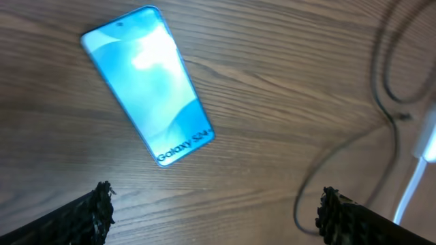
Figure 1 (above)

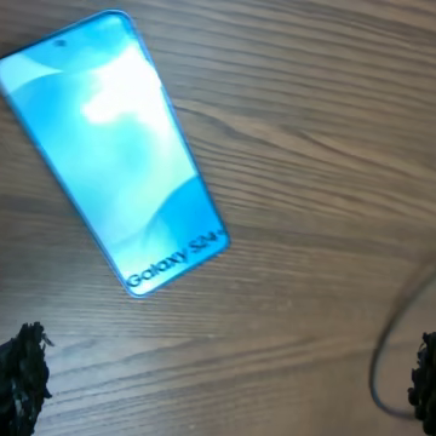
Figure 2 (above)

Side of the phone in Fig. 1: left.
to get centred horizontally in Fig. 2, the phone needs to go right.
